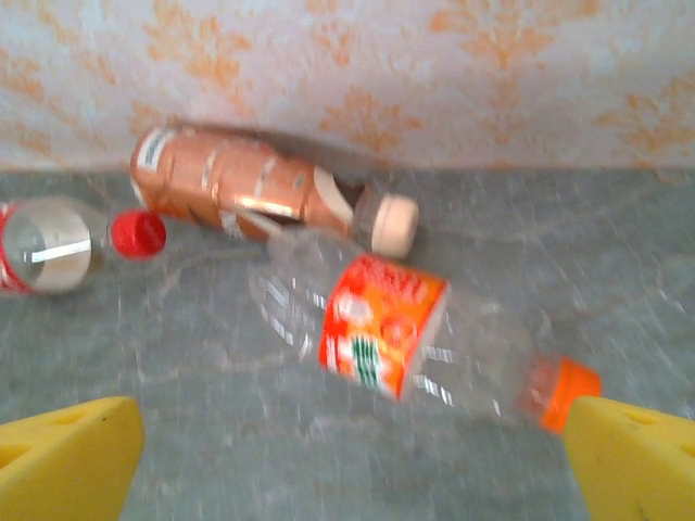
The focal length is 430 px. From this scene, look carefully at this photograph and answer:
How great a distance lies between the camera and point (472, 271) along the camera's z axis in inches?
8.97

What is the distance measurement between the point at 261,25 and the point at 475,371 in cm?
17.3

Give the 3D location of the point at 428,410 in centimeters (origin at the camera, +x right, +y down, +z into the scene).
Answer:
(3.8, 7.6, 20.9)

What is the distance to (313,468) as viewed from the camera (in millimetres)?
215

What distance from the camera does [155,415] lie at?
250 millimetres

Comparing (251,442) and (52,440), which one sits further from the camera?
(251,442)

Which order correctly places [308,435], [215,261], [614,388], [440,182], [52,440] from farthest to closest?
[215,261] → [440,182] → [308,435] → [614,388] → [52,440]

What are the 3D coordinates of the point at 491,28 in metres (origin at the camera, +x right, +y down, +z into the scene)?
(0.055, -0.091, 0.167)

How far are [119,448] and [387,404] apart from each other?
0.15 m

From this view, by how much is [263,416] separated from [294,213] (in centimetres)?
11.2

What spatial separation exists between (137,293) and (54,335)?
70mm

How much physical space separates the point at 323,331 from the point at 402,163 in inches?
4.99

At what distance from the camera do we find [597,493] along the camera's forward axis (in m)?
0.08

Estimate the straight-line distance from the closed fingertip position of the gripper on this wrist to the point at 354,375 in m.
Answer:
0.09

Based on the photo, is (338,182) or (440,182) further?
(440,182)

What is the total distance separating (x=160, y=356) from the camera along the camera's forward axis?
0.26 m

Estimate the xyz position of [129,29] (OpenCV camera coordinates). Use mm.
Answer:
(-107, -110, 203)

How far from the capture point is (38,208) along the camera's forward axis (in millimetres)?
270

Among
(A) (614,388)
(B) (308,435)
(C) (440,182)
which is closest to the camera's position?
(A) (614,388)

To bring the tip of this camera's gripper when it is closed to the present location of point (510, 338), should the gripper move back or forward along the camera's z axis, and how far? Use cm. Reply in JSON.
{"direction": "forward", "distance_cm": 8.1}

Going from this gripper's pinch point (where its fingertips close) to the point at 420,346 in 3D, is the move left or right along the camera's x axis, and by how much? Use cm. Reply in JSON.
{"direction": "right", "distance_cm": 2.7}

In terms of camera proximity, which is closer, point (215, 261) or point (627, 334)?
point (627, 334)

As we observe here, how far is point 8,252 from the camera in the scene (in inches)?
9.95

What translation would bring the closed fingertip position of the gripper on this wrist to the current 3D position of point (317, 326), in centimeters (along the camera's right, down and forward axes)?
(-1.6, -0.4, 9.6)

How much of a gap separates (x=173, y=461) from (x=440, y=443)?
14.9 centimetres

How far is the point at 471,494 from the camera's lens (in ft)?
0.63

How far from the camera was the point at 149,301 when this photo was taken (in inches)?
11.07
